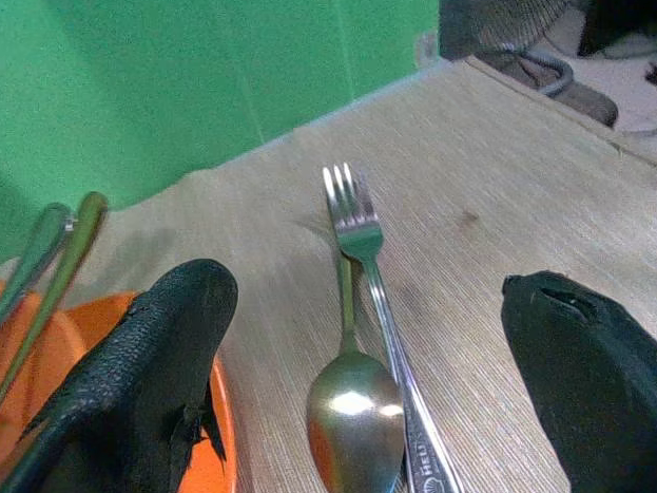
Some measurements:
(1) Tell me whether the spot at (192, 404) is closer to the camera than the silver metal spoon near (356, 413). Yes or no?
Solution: yes
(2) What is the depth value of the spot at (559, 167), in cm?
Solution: 25.9 cm
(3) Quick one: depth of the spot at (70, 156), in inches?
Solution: 10.9 in
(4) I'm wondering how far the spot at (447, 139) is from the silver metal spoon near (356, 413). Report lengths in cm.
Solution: 19.5 cm
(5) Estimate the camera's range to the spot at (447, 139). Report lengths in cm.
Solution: 29.7 cm
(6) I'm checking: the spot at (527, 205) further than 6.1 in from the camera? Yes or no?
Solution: yes
